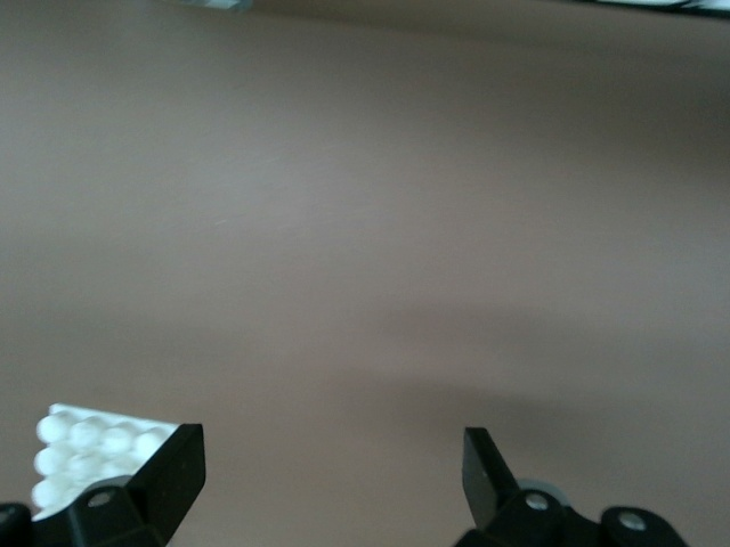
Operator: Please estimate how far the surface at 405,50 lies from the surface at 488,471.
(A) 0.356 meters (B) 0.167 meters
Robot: A
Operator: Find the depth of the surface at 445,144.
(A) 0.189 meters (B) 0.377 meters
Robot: B
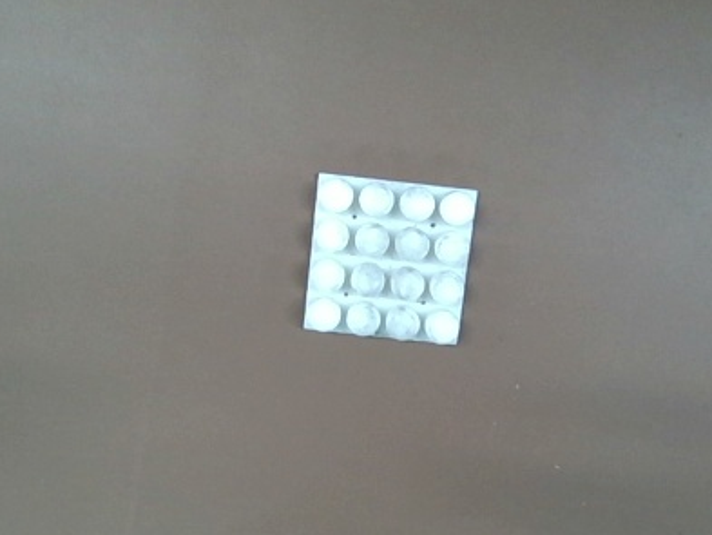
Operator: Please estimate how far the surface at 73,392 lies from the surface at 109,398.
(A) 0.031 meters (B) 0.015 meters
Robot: A
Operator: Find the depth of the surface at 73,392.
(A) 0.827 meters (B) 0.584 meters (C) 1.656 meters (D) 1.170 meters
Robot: B
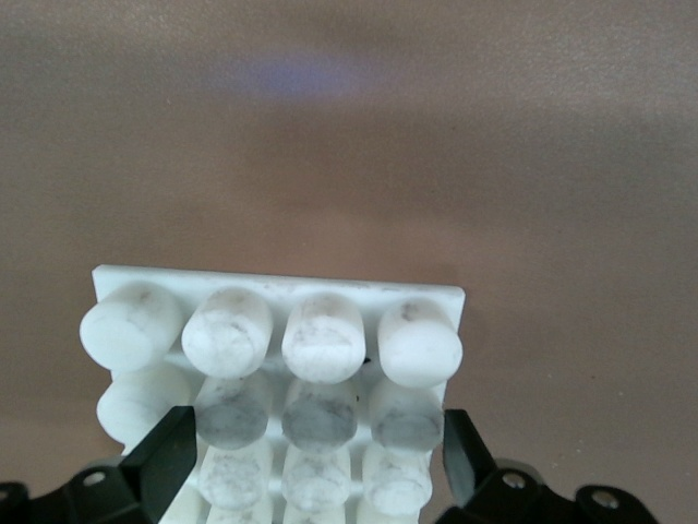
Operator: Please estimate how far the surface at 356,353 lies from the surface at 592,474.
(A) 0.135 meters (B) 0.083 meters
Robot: A
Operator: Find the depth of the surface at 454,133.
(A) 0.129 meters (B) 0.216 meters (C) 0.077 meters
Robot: A
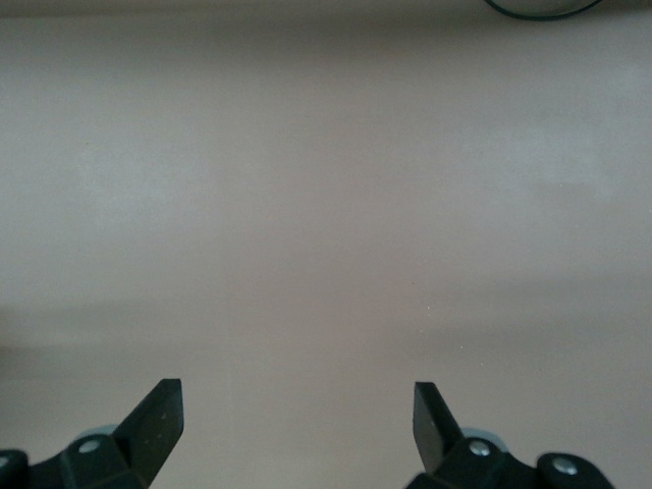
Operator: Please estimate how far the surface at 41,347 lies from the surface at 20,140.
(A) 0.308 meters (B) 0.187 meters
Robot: A
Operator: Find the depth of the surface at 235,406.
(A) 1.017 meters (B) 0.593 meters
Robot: B
